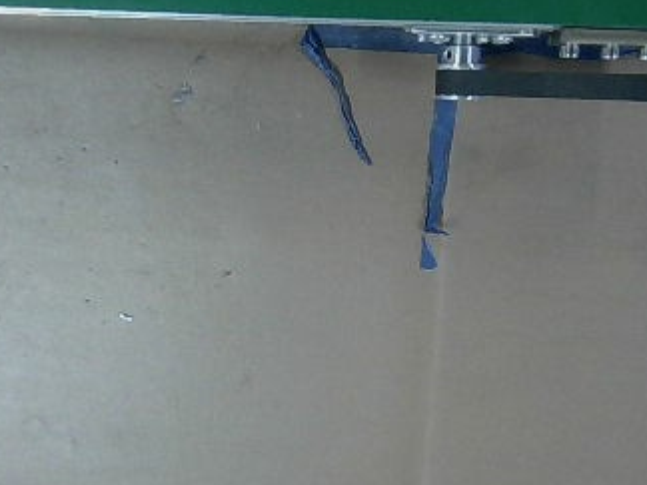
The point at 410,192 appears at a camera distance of 0.421 m.
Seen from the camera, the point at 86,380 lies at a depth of 0.445 m.
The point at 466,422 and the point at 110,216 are 0.192 m apart.
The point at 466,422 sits 0.438 m from the camera.
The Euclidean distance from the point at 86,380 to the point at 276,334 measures 0.094 m.
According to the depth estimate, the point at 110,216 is 0.431 m from the camera.
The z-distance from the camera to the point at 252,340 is 0.437 m.
